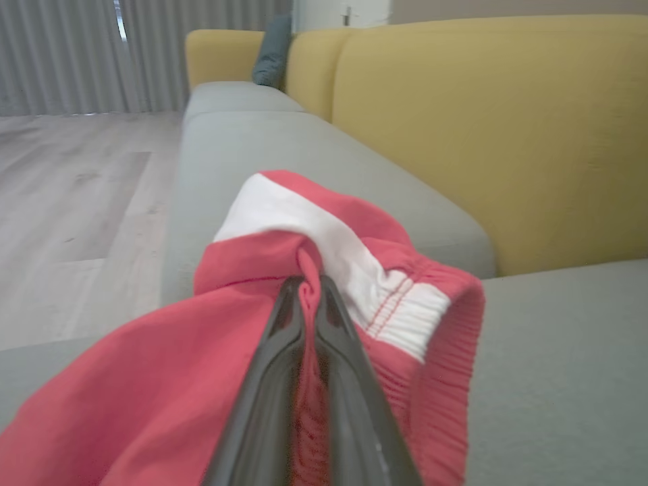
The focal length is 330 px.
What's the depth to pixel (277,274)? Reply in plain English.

Close to 0.106 m.

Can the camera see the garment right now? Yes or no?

Yes

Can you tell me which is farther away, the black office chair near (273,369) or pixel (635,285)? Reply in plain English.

I'd need a view that shows the black office chair, and this one doesn't.

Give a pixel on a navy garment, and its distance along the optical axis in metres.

I don't see a navy garment.

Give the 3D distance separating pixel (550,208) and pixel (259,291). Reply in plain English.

That's roughly 0.587 m.

